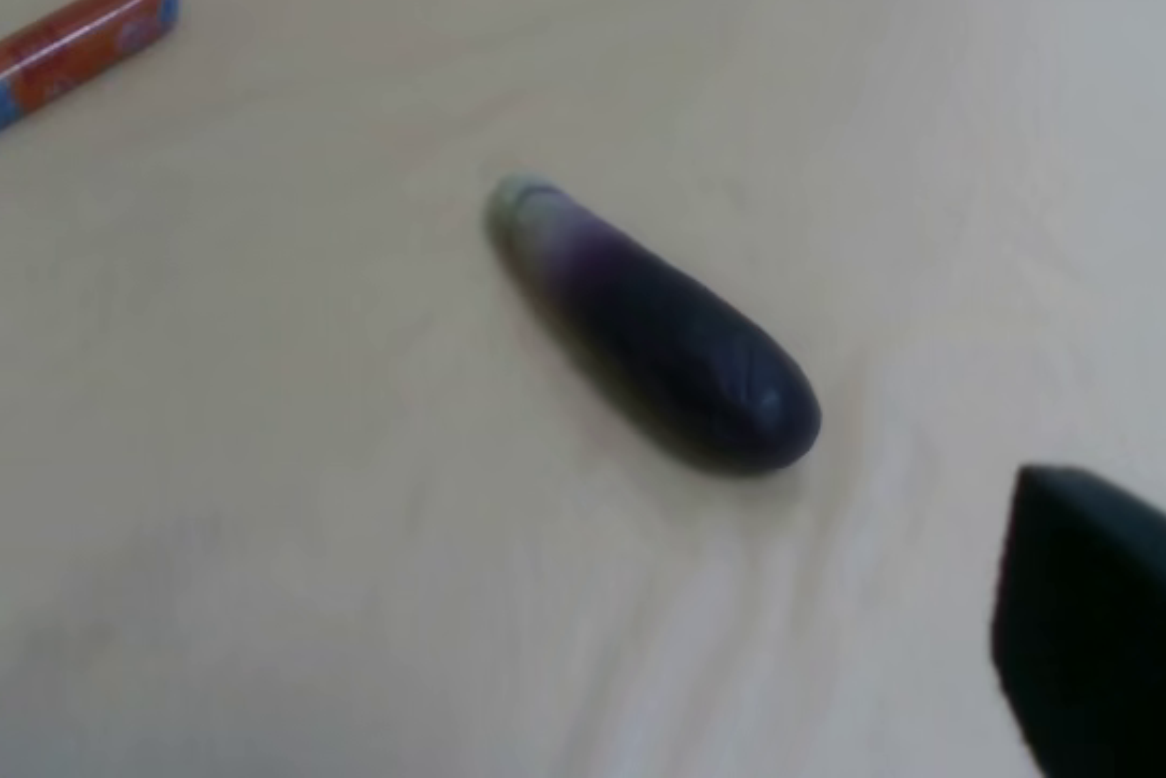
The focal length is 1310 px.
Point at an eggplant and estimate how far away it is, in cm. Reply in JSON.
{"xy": [660, 323], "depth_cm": 42.2}
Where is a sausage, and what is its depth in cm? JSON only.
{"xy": [3, 84], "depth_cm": 52.7}
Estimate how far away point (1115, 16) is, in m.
0.522
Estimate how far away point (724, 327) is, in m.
0.416
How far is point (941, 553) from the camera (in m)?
0.396
